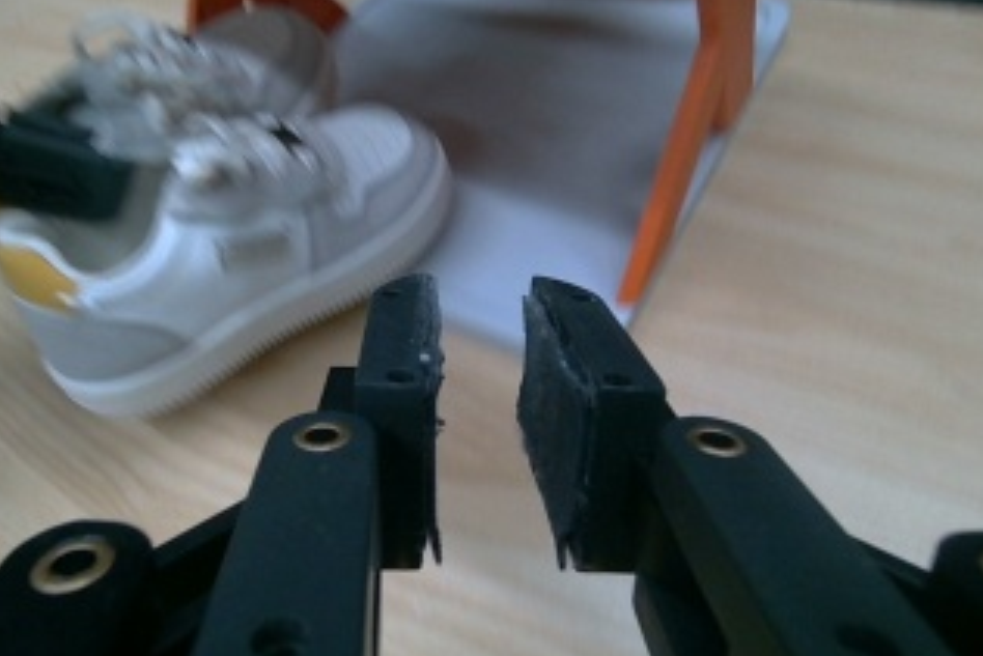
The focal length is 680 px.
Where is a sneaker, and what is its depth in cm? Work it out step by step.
Position in the image: (290, 212)
Endpoints: (35, 334), (435, 140)
Span in the image = √((435 - 35)² + (334 - 140)²) = 445 px
Real span ≈ 15.4 cm
Depth = focal length × real span / span in the image = 680 × 15.4 / 445 = 23.5 cm
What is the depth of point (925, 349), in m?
0.23
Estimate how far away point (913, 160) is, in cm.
28.2
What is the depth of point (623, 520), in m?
0.08
